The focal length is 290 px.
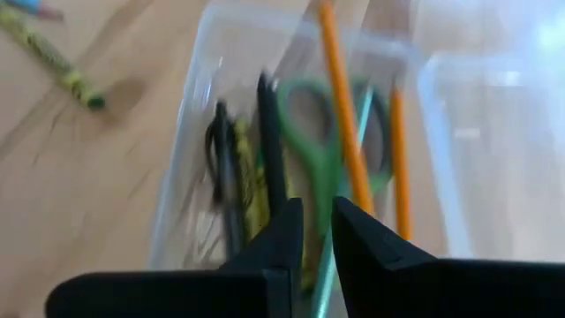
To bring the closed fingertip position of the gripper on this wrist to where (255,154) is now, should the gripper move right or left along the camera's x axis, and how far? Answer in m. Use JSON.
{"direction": "left", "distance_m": 0.027}

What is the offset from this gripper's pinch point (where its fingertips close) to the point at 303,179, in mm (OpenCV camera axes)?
(-2, -9, 42)

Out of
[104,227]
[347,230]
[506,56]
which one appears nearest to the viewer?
[347,230]

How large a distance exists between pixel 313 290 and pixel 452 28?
26.5cm

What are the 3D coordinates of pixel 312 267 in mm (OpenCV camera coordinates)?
(12, 49, 134)

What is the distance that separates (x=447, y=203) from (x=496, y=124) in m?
0.095

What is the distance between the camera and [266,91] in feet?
0.545

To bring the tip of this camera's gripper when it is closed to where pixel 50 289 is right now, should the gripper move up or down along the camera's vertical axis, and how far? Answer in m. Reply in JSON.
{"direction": "down", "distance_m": 0.031}

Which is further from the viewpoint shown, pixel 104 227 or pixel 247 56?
pixel 247 56

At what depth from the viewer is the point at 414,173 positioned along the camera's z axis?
181mm

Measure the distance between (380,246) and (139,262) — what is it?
0.104 metres

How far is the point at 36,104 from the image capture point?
0.449 feet

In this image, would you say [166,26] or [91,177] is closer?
[91,177]

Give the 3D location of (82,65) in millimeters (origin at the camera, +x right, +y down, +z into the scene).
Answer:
(-109, -51, 151)

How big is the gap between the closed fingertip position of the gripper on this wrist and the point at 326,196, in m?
0.040

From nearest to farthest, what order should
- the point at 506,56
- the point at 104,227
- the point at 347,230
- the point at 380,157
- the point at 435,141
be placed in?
the point at 347,230, the point at 104,227, the point at 380,157, the point at 435,141, the point at 506,56

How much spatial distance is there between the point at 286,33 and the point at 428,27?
139mm

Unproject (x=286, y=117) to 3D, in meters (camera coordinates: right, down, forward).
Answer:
(-0.001, -0.025, 0.160)

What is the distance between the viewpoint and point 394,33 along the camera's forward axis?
236 millimetres

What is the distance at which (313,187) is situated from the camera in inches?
5.89

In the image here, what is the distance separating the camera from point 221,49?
180 mm

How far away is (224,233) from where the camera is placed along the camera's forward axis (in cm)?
13.4

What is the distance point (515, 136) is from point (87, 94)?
11.49 inches

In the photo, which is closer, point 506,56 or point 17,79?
point 17,79

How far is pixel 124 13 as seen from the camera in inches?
6.76

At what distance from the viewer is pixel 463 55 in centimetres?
24.9

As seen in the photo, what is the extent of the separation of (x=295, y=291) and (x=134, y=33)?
172 millimetres
